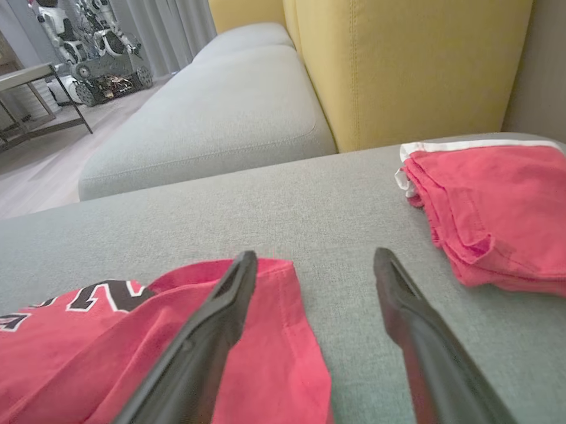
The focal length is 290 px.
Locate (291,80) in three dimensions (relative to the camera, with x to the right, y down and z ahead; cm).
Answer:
(2.7, -38.5, 88.0)

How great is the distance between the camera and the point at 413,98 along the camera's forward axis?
19.30 inches

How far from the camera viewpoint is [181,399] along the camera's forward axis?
0.058 metres

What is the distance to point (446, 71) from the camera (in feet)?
1.520

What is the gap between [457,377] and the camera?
0.190ft

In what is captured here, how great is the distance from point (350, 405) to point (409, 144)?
0.717 ft

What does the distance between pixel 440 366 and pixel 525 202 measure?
7.77 inches

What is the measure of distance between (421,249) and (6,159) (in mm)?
2840

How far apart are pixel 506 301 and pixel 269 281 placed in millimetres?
168

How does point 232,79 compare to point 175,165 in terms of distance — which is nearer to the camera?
point 175,165

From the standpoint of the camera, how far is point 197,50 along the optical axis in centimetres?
349.4

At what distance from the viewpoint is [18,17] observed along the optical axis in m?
3.203

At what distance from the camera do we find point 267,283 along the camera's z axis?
0.207 metres

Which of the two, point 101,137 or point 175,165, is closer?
point 175,165

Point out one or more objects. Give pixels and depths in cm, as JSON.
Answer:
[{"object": "yellow backrest", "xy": [405, 65], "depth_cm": 46.1}]

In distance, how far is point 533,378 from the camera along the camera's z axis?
0.474ft

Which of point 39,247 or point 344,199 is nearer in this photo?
point 344,199

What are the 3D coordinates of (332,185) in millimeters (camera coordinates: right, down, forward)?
(58, -32, 341)
